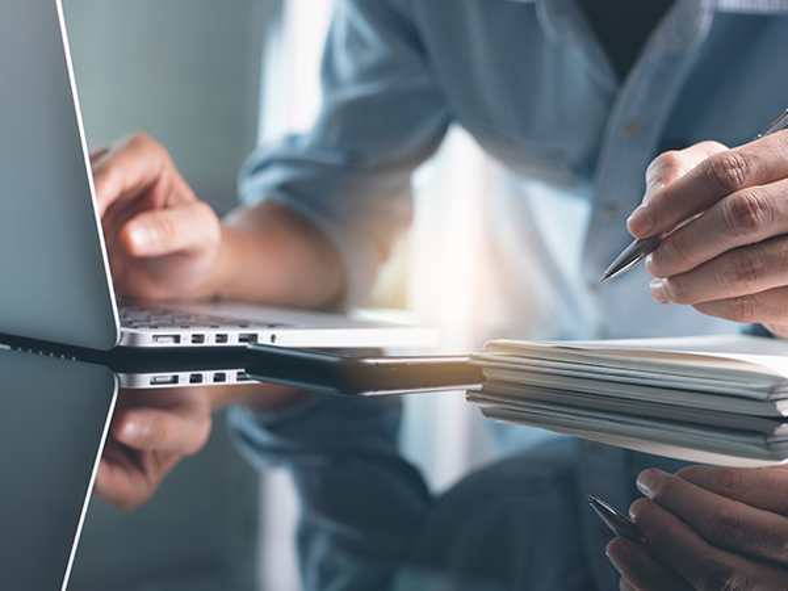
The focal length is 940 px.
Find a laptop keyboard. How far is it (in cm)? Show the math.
Pixel: (181, 319)
Opposite edges: (120, 315), (285, 326)
Size in pixels = √((285 − 120)² + (326 − 315)²) = 165 px
Real size ≈ 12.0 cm
Distance = focal length × real size / size in pixels = 940 × 12.0 / 165 = 68.4 cm
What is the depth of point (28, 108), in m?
0.530
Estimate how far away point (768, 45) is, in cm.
95.0
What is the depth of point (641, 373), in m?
0.493
